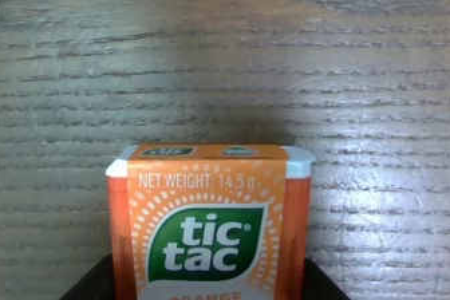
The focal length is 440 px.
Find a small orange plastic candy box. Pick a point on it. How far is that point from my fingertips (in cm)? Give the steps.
Where the fingertips would meet: at (201, 285), depth ≈ 9.6 cm
Small orange plastic candy box: at (210, 201), depth ≈ 8.0 cm
Forward = object depth - fingertip depth = 8.0 - 9.6 = -1.6 cm
Right of the fingertips ≈ 0.2 cm
Down from the fingertips ≈ -2.2 cm
Distance = sqrt(forward^2 + right^2 + down^2) = sqrt((-1.6)^2 + 0.2^2 + (-2.2)^2) = 2.7 cm
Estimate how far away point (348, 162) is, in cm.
9.3
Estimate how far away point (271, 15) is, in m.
0.089
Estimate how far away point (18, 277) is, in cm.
10.0
